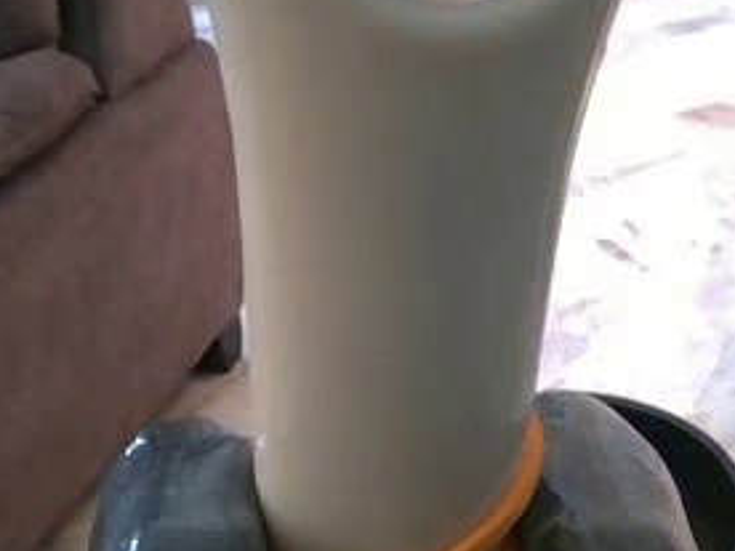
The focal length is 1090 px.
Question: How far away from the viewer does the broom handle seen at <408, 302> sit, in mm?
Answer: ~66 millimetres

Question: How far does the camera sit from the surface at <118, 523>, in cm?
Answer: ~7.4 centimetres

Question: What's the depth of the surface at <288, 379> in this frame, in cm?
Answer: ~7.1 centimetres

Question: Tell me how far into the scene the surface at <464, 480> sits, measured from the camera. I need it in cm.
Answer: ~7.3 centimetres

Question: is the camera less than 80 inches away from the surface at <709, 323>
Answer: Yep

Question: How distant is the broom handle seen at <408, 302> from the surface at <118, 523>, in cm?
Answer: ~2.7 centimetres

